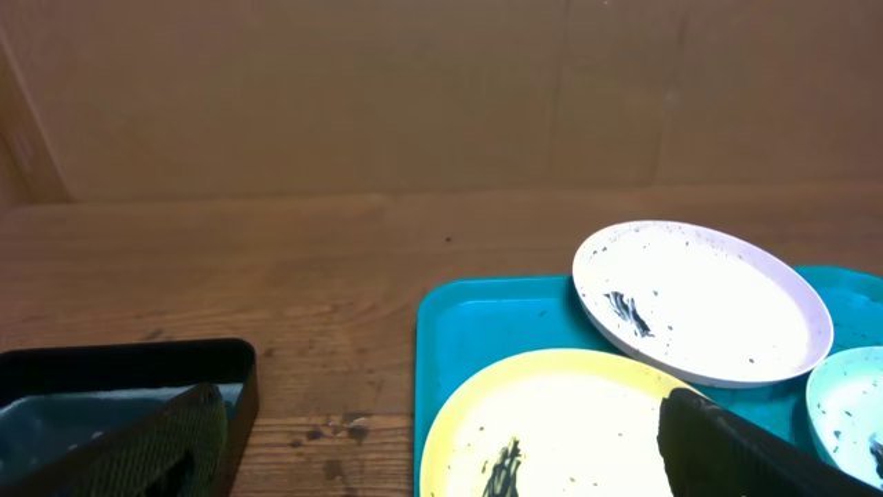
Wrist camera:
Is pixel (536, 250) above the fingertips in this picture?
Yes
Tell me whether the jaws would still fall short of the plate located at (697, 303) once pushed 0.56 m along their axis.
No
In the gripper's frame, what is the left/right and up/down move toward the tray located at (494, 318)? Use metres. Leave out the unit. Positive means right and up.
[0.043, -0.144]
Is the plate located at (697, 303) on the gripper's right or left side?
right
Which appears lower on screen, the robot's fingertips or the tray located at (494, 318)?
The robot's fingertips
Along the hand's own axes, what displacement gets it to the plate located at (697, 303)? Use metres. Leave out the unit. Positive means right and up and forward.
[0.212, -0.131, 0.244]
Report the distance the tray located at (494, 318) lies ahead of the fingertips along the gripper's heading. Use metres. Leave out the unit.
0.242
